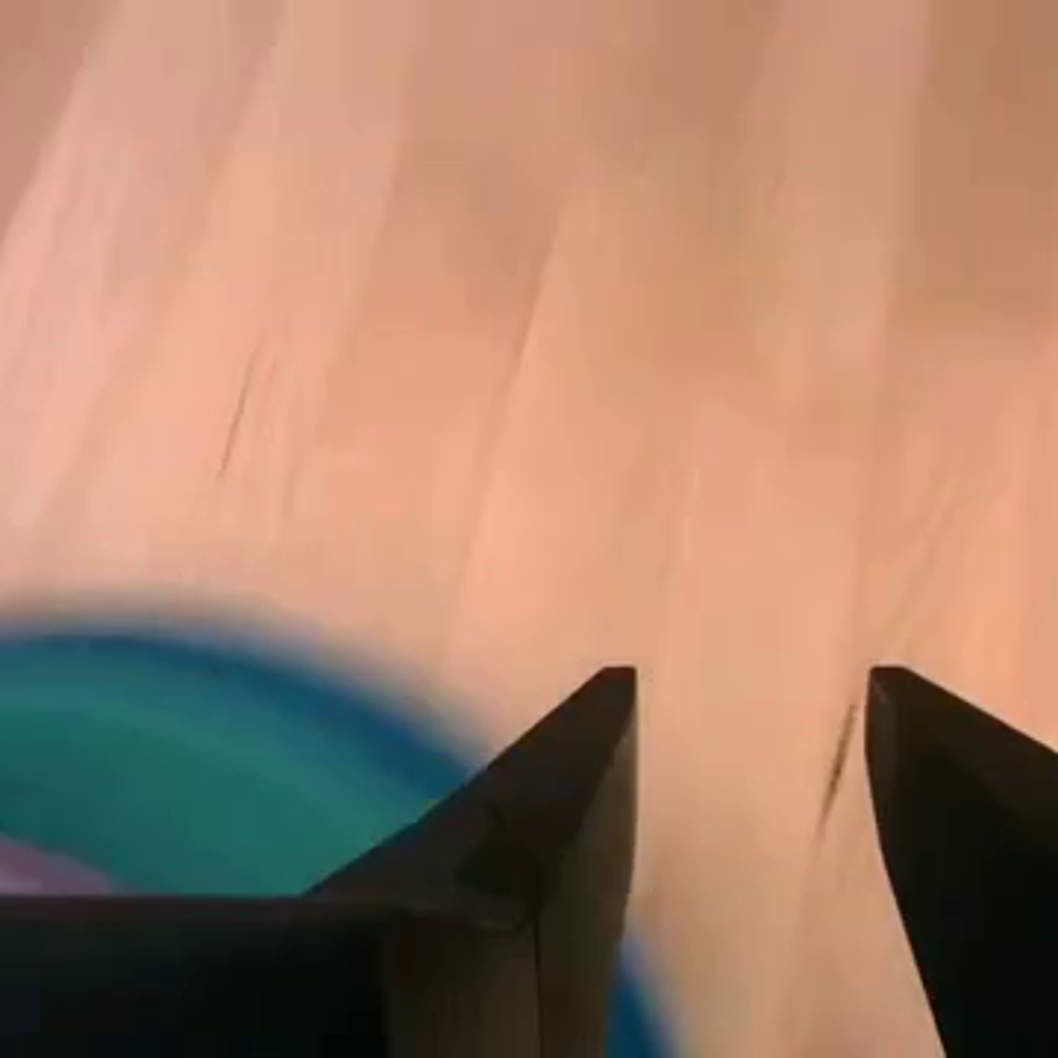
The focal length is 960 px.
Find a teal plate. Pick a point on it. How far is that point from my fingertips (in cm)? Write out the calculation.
Where the fingertips would meet: at (749, 705), depth ≈ 11.0 cm
Teal plate: at (171, 753), depth ≈ 21.6 cm
Ahead = object depth − fingertip depth = 21.6 − 11.0 = 10.6 cm
Right of the fingertips ≈ -12.1 cm
Down from the fingertips ≈ 3.0 cm
Distance = √(ahead² + right² + down²) = √(10.6² + (-12.1)² + 3.0²) = 16.4 cm
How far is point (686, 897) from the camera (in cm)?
22.2
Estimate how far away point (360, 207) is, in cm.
26.2
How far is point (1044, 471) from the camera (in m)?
0.257
